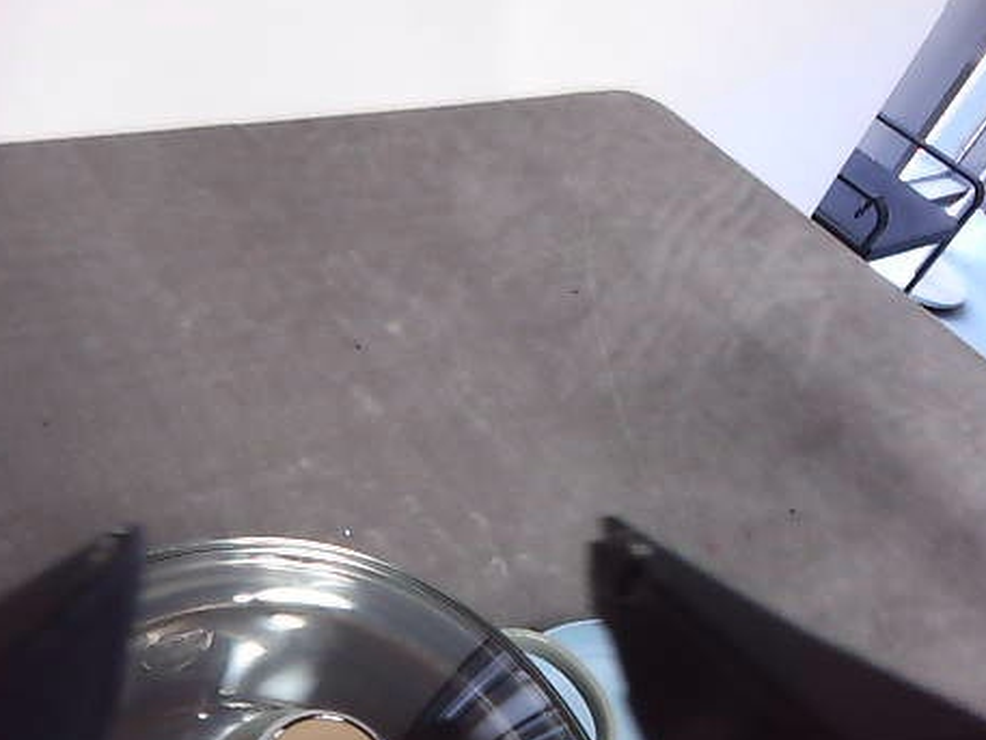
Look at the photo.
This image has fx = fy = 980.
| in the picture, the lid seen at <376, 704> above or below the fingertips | below |
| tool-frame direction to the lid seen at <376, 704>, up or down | down |
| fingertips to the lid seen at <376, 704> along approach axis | 21.4 centimeters |
